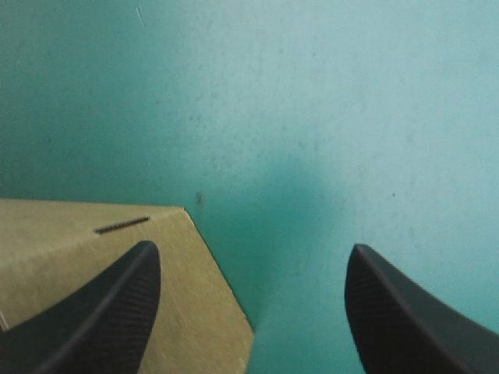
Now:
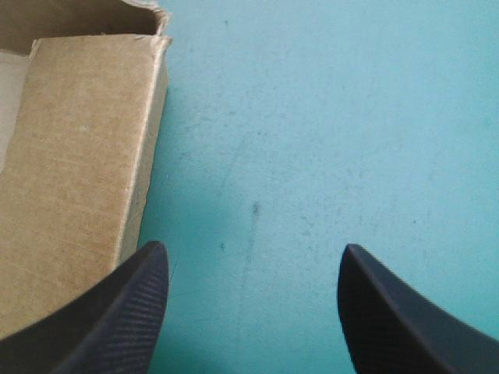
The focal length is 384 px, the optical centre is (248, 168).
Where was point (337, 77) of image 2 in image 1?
[273, 39]
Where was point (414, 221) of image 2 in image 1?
[389, 195]
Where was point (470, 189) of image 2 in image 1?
[465, 148]
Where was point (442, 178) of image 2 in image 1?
[423, 139]
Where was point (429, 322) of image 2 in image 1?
on the gripper
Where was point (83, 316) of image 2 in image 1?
on the gripper
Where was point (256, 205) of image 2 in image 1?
[197, 196]
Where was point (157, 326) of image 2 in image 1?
on the gripper
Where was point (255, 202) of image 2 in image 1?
[196, 193]
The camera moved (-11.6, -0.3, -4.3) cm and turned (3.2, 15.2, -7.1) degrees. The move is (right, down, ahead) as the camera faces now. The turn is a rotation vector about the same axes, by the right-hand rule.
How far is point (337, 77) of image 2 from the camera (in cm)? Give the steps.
In image 1: (273, 39)
Lens distortion: small
With the camera's turn undone = (273, 39) rotated by (-3.2, -15.2, 7.1) degrees = (185, 59)
Disparity in x = 185 - 337 = -152 px
Pixels from centre = 185 - 248 = -63 px
Depth = (focal length · move right - pixels from centre · move ahead) / disparity = (384 · (-11.6) - (-63) · (-4.3)) / (-152) = (-4454.4 - 270.9) / (-152) = -4725.3 / (-152) = 31.1 cm
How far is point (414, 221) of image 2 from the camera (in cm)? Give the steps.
In image 1: (389, 195)
Lens distortion: small
With the camera's turn undone = (389, 195) rotated by (-3.2, -15.2, 7.1) degrees = (277, 225)
Disparity in x = 277 - 414 = -137 px
Pixels from centre = 277 - 248 = 29 px
Depth = (focal length · move right - pixels from centre · move ahead) / disparity = (384 · (-11.6) - 29 · (-4.3)) / (-137) = (-4454.4 - (-124.7)) / (-137) = -4329.7 / (-137) = 31.6 cm
